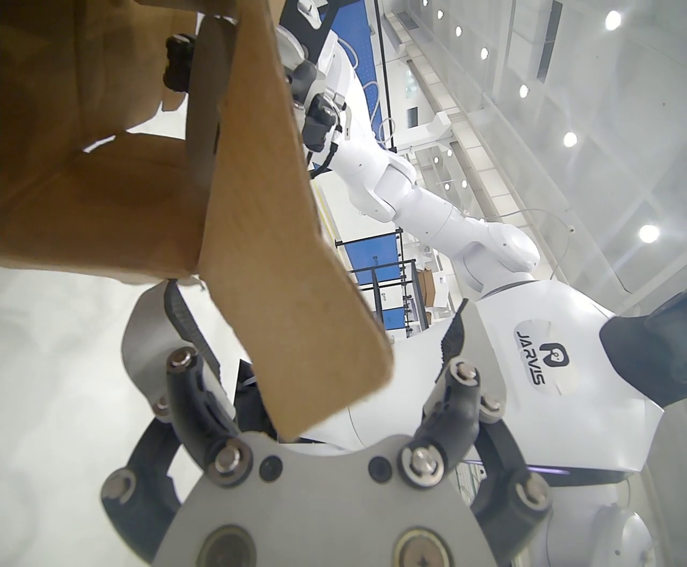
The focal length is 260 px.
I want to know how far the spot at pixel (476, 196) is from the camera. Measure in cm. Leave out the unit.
488.6
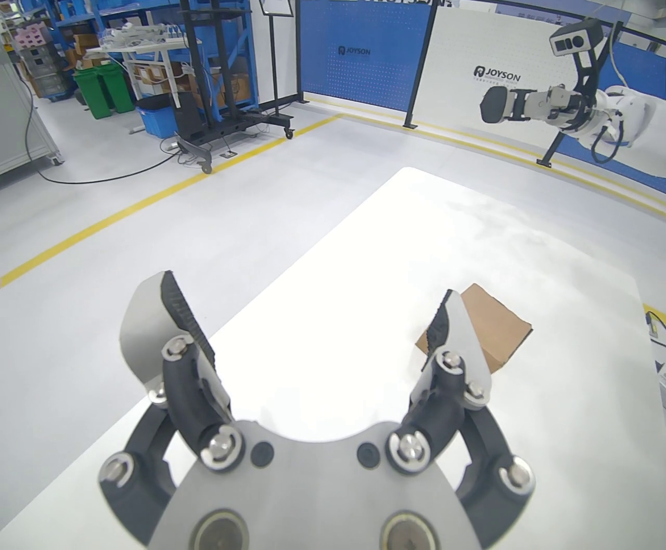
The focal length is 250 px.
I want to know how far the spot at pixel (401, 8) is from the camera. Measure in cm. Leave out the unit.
218.3
